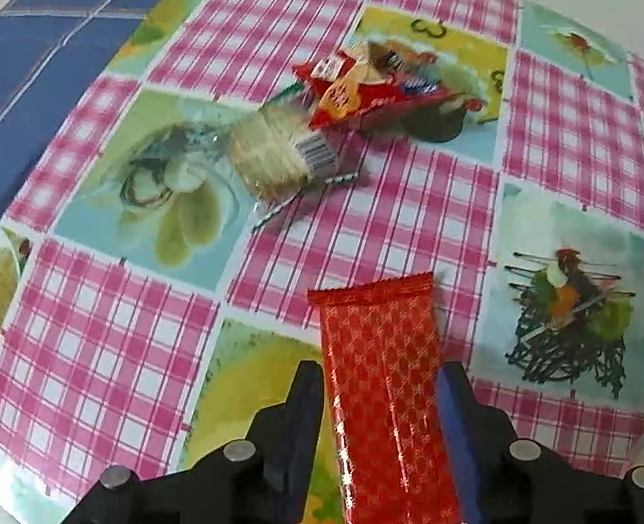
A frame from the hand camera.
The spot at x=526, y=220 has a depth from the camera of 22 centimetres.
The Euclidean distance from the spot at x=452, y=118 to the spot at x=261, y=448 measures 23 centimetres.
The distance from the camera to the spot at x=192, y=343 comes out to 19 centimetres.
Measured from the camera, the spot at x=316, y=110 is 20 centimetres away.
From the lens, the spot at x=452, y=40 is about 26 centimetres away.
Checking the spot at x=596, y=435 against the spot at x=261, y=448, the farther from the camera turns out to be the spot at x=596, y=435.
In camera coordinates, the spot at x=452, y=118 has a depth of 24 centimetres.
